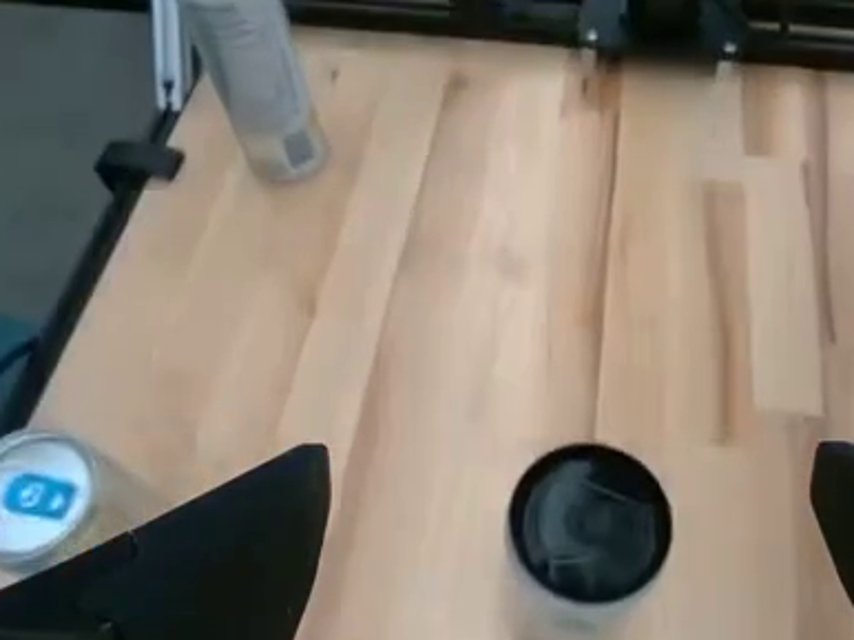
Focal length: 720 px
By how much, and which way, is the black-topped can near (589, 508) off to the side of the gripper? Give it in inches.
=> 0.6 in to the right
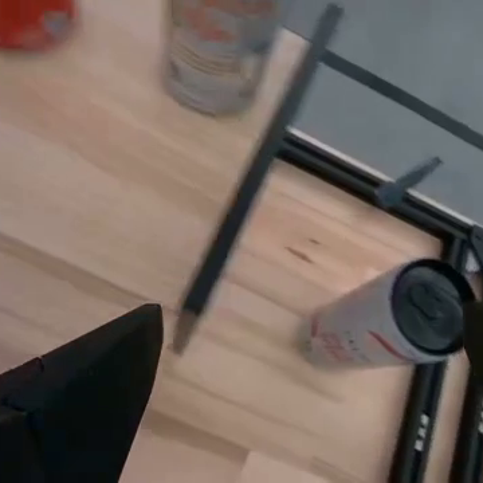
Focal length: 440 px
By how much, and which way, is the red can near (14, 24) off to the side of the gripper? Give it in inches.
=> 5.4 in to the left
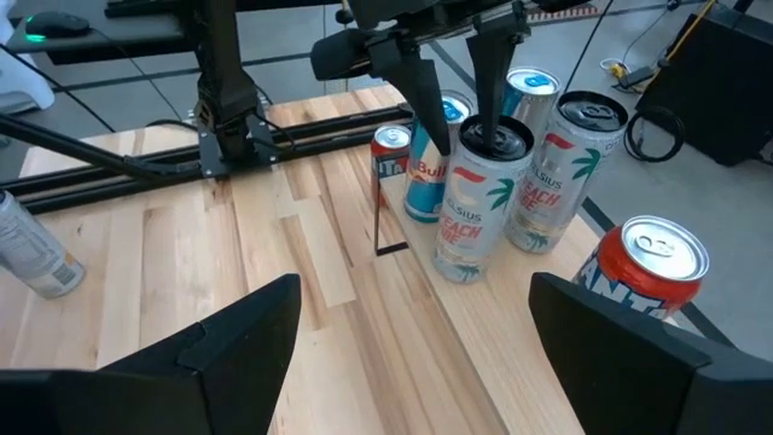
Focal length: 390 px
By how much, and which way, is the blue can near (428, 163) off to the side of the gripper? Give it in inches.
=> 1.2 in to the right
